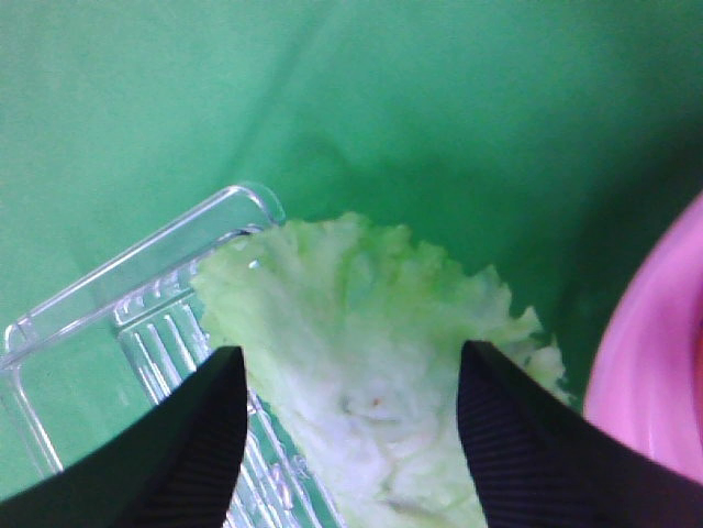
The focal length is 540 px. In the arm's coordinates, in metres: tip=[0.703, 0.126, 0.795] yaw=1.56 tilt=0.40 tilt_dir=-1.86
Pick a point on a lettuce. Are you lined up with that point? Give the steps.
Lettuce: at (374, 364)
Spot straight below the gripper: (364, 363)
Gap right in the picture ~ 0.002 m
Gap up in the picture ~ 0.000 m
Picture right, in the arm's axes = (cos(yaw), sin(yaw)) = (cos(1.56), sin(1.56)) = (0.011, 1.000)
Picture up, in the arm's axes = (-sin(yaw), cos(yaw)) = (-1.000, 0.011)
Move = gap right * picture right + gap up * picture up = 0.002 * (0.011, 1.000) + 0.000 * (-1.000, 0.011) = (0.000, 0.002) m
New position = tip + move = (0.703, 0.126) + (0.000, 0.002) = (0.703, 0.128) m
Length of the move = sqrt(0.000**2 + 0.002**2) = 0.002 m
Lined up (within 0.02 m)? 0.002 < 0.02, so yes
